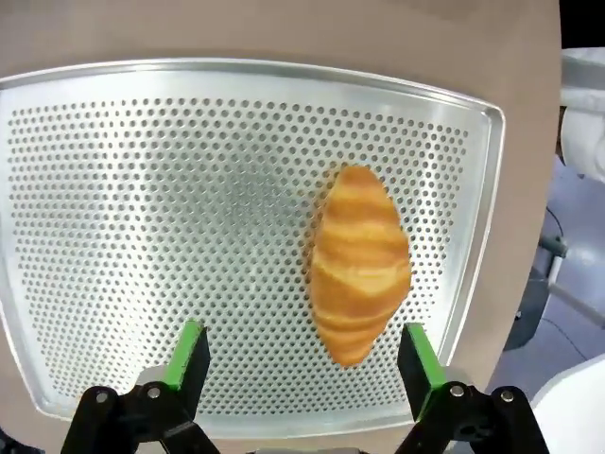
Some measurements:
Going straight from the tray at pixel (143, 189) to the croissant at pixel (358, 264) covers 14.9 centimetres.
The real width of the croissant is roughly 6.6 centimetres.
